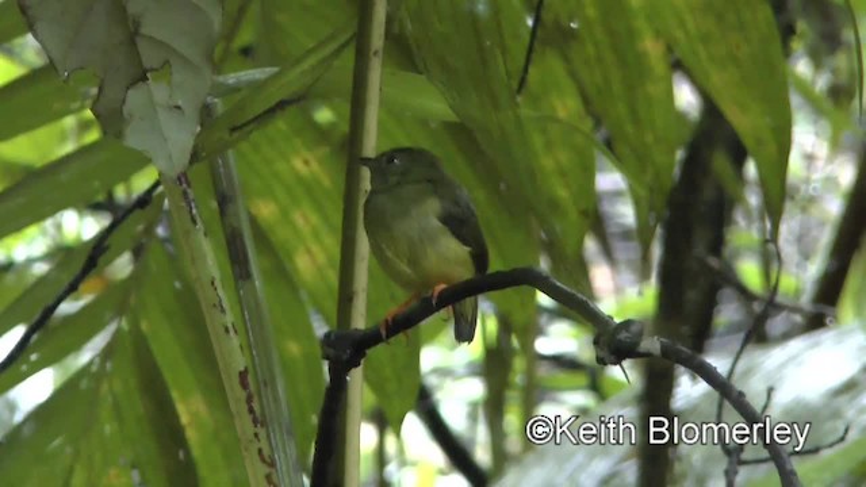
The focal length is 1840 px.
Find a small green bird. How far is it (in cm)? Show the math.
Location: (424, 229)
Endpoints: (389, 150), (472, 337)
Apparent size = sqrt((472 - 389)^2 + (337 - 150)^2) = 205 px
Physical size: about 9.5 cm
Depth = focal length * physical size / apparent size = 1840 * 9.5 / 205 = 85.3 cm
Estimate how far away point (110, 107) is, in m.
0.654
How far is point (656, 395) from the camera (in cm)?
105.1
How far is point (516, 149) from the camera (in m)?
0.762
